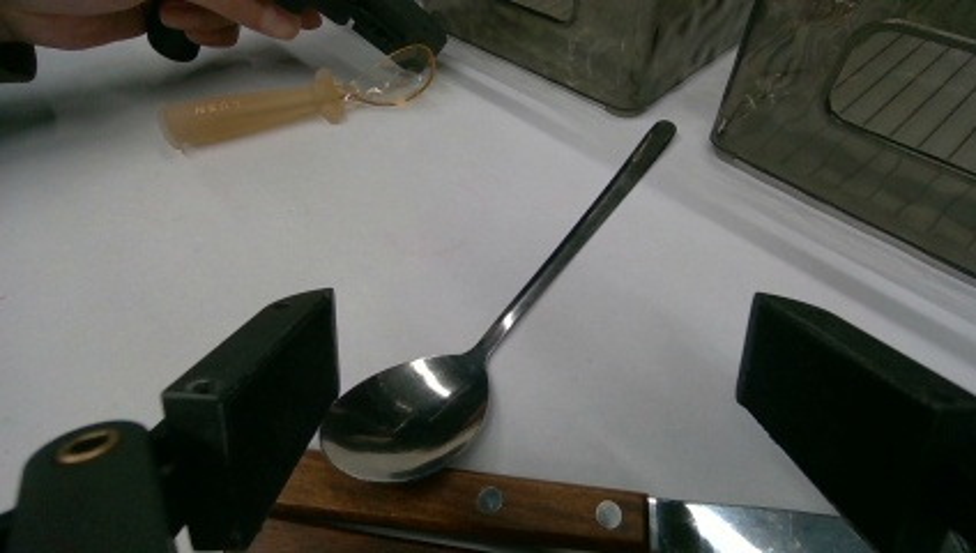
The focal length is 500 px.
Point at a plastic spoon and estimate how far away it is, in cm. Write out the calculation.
Position in the image: (206, 120)
Edge pixels: (167, 135), (433, 70)
Apparent size = sqrt((433 - 167)^2 + (135 - 70)^2) = 274 px
Real size ≈ 13.0 cm
Distance = focal length * real size / apparent size = 500 * 13.0 / 274 = 23.7 cm
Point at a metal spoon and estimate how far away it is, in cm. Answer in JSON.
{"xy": [401, 422], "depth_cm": 12.0}
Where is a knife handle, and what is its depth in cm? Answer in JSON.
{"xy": [461, 503], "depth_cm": 11.8}
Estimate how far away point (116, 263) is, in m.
0.191
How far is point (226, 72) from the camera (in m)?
0.281
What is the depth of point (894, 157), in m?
0.152
